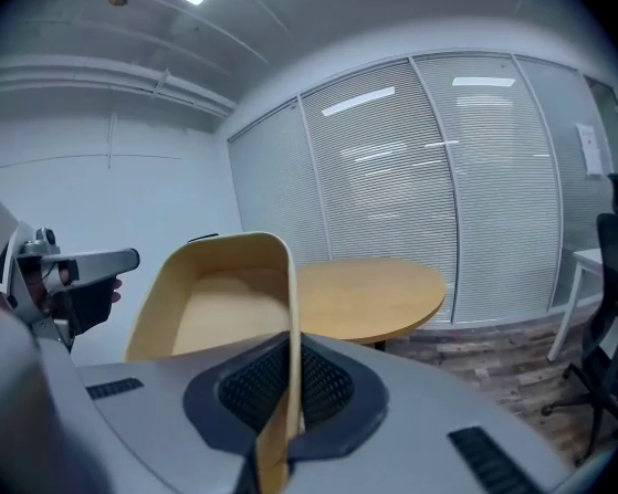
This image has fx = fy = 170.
whether pixel column 438, row 314 is farther from the viewer than the table at column 370, row 294
Answer in JSON.
=> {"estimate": true}
Now find how far pixel column 231, row 121 is from the table at column 370, row 294. Answer in feet. Answer in JSON.
=> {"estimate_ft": 8.2}
I'm checking: pixel column 316, row 146 further than 2 feet from the camera? Answer in JSON.
=> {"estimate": true}
what depth is pixel column 426, row 347 at
Answer in feet. Answer in JSON.
=> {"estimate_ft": 3.6}
Range to pixel column 215, row 124 in feet? Answer in JSON.
=> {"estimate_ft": 6.2}
Is pixel column 238, row 231 less than 10 feet out from the lens? Answer in JSON.
=> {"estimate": true}
Q: distance between pixel column 339, row 147 and pixel column 316, row 146 in feet? Answer in JSON.
=> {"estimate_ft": 0.7}
